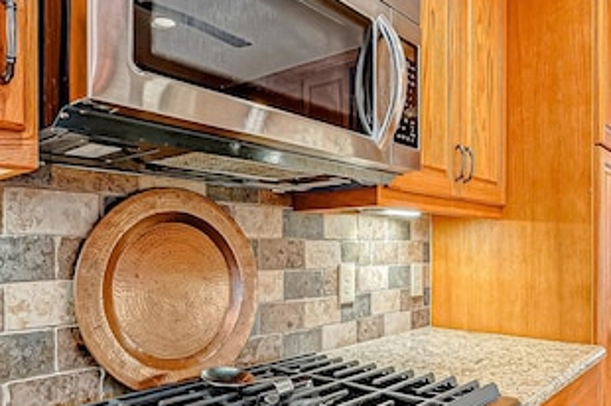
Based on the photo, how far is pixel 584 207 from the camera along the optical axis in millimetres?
1681

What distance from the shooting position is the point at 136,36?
750mm

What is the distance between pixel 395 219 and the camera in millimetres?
1854

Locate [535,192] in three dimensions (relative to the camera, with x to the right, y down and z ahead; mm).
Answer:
(777, -32, 1796)

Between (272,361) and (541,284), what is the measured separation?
0.96 metres

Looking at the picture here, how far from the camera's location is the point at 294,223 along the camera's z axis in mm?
1487

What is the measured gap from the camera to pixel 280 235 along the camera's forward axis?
1448 mm

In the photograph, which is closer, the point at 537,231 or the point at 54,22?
the point at 54,22

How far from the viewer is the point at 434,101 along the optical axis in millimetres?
1476

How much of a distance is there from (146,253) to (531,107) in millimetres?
1354

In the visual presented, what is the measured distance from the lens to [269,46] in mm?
940

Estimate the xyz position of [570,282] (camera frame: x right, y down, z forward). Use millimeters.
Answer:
(862, 261, 1690)

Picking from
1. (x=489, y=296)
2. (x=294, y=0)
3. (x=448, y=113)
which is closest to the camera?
(x=294, y=0)

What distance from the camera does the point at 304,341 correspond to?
4.88 ft

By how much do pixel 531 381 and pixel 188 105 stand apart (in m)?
1.03

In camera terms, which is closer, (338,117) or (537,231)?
(338,117)

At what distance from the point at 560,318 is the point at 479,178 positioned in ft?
1.76

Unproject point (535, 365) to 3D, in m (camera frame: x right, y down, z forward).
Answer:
(0.63, 0.45, 1.42)

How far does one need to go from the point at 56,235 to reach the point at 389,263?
1.09m

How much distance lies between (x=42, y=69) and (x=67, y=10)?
9cm

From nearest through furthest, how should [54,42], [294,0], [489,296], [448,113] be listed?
1. [54,42]
2. [294,0]
3. [448,113]
4. [489,296]

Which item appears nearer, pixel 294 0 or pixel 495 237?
pixel 294 0

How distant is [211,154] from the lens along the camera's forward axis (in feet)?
3.08
